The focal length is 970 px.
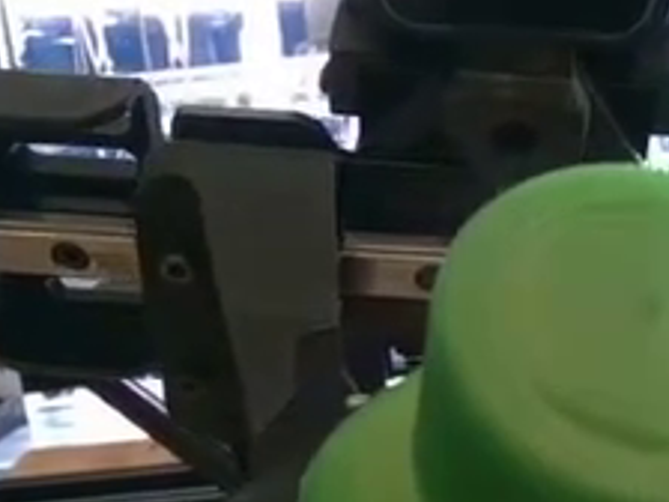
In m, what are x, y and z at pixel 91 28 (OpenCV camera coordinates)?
(-0.765, -0.705, 3.199)

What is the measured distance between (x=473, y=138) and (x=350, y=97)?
22mm

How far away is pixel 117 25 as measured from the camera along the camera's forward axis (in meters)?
3.209

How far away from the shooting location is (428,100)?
0.161 m

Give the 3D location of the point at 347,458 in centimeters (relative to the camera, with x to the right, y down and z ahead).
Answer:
(0.1, 1.6, 7.4)

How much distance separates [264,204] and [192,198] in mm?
10

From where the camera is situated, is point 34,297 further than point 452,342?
Yes

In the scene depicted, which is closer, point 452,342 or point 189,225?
point 452,342

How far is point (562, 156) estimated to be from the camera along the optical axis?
0.533ft

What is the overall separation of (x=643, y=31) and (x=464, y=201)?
40 millimetres

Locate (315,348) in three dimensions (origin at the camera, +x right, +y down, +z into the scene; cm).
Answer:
(-0.2, 1.3, 13.1)

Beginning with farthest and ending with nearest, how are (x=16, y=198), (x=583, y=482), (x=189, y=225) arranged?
(x=16, y=198) > (x=189, y=225) > (x=583, y=482)

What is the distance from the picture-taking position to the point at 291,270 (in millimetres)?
135

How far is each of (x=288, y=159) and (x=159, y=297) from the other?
3.1 cm

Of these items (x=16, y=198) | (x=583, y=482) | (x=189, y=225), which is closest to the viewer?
(x=583, y=482)

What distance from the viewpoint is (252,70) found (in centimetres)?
321.3

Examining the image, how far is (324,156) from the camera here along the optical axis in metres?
0.140

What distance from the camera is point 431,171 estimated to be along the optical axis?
6.27 inches

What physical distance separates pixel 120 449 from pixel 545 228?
75.4cm

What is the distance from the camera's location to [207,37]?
3209 millimetres

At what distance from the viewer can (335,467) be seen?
75 millimetres
